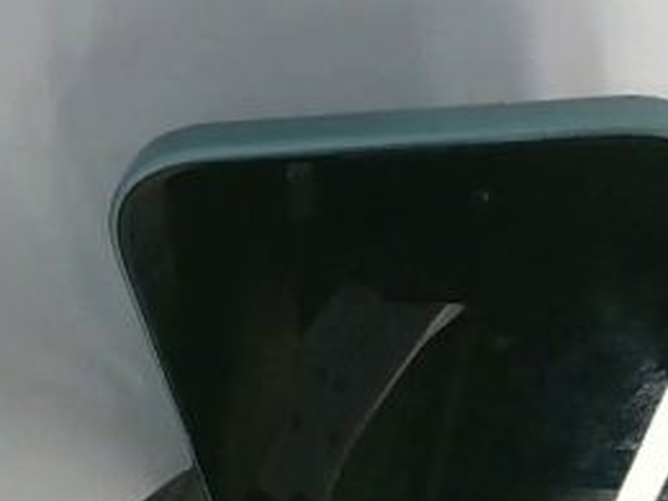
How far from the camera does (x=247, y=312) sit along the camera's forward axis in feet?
0.397

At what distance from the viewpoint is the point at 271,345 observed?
12.3cm

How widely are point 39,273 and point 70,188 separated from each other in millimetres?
12

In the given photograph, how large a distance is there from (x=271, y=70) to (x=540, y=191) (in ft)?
0.121

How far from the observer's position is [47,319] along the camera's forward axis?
13.3cm

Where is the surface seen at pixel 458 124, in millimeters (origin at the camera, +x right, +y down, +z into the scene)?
(14, -14, 111)

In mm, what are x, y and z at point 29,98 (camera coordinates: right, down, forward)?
(-33, -16, 120)

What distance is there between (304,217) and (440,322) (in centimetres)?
2.0

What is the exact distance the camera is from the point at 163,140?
123 millimetres

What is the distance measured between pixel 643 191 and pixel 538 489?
4.7 centimetres

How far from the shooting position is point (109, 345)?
13.6cm

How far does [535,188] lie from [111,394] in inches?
2.60

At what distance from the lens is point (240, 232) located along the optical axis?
0.116 m

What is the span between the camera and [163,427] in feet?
0.475

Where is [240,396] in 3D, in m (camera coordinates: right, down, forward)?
(-0.012, 0.019, 0.128)

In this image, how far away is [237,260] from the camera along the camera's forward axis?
0.118m

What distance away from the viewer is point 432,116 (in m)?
0.116

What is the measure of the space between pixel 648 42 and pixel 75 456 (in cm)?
9.7
